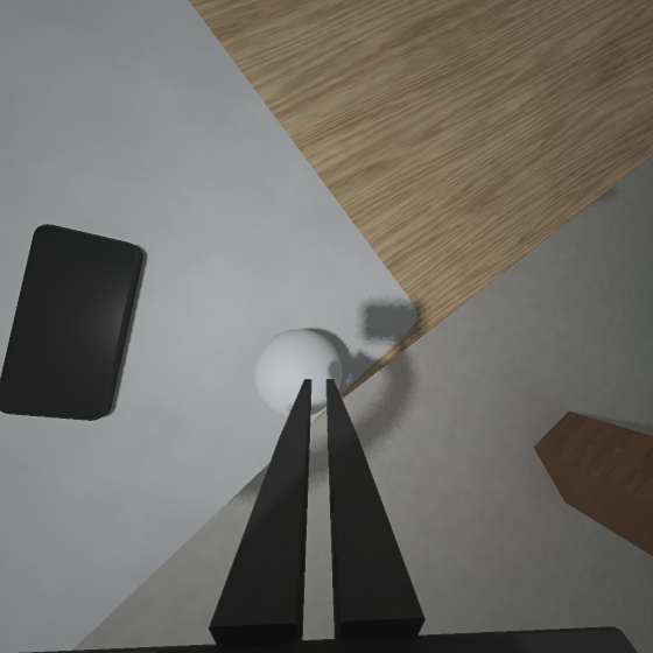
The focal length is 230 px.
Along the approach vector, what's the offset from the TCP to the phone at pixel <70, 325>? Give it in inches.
2.9 in

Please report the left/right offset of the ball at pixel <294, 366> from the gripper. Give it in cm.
left: 1.7 cm

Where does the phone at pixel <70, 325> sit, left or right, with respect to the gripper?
left

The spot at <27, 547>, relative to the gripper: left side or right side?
left

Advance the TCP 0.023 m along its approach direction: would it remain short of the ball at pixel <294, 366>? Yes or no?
yes

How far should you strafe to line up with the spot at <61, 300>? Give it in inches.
left: 7.7 in

